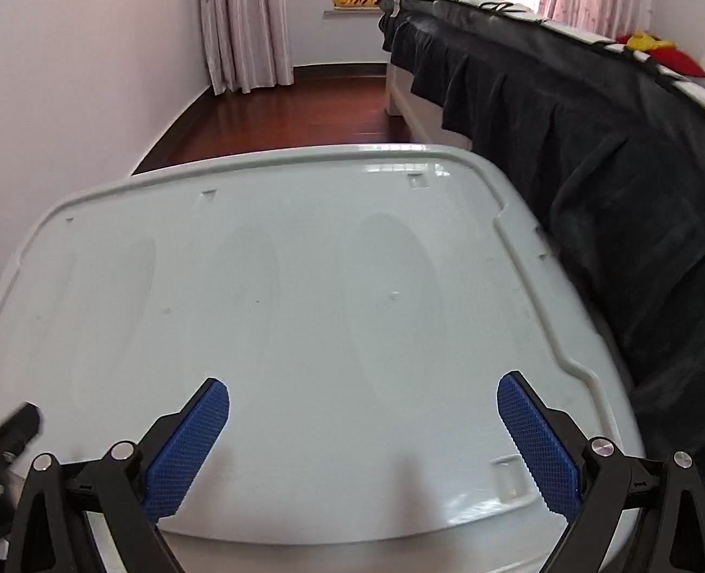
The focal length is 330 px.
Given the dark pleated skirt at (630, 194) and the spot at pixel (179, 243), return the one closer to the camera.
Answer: dark pleated skirt at (630, 194)
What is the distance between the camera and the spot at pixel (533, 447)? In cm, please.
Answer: 7.6
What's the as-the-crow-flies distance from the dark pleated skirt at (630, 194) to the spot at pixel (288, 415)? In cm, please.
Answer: 30.2
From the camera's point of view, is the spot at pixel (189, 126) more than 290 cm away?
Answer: No
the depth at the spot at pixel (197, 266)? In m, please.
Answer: 0.266
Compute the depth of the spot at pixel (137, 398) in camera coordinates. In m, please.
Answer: 0.187
